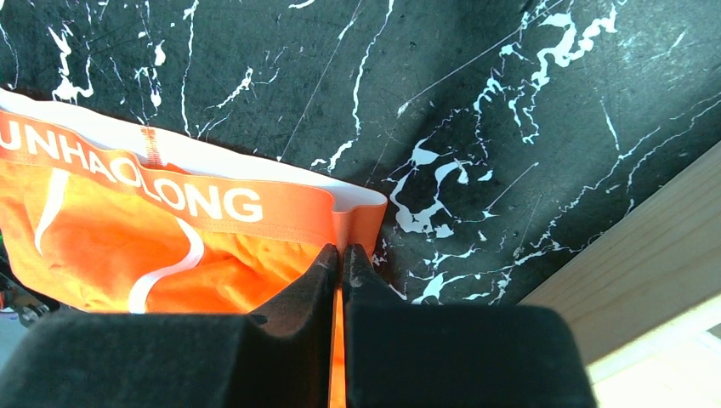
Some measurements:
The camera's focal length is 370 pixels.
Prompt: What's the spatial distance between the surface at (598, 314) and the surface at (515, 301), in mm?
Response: about 49 millimetres

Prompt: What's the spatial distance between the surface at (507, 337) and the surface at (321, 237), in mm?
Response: about 141 millimetres

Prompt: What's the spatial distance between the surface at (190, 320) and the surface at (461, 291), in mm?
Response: about 149 millimetres

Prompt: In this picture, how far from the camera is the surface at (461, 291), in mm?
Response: about 167 millimetres

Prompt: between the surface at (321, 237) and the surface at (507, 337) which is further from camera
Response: the surface at (321, 237)

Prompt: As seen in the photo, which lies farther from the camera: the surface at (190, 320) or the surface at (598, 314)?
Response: the surface at (598, 314)

